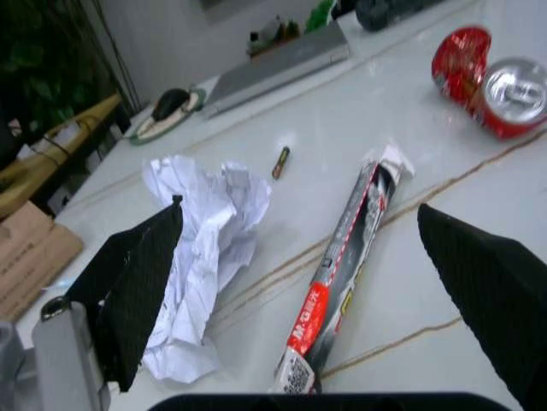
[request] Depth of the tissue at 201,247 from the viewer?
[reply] 22.6 cm.
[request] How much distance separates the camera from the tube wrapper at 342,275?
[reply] 18.6 cm.
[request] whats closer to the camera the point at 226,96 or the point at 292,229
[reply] The point at 292,229.
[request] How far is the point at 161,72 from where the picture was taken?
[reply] 245.0 cm.
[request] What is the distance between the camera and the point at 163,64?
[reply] 241.9 cm.
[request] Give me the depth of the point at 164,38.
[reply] 232.0 cm.
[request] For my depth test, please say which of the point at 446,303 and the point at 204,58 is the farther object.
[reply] The point at 204,58.
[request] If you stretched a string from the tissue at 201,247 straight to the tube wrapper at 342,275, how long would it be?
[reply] 11.2 cm.
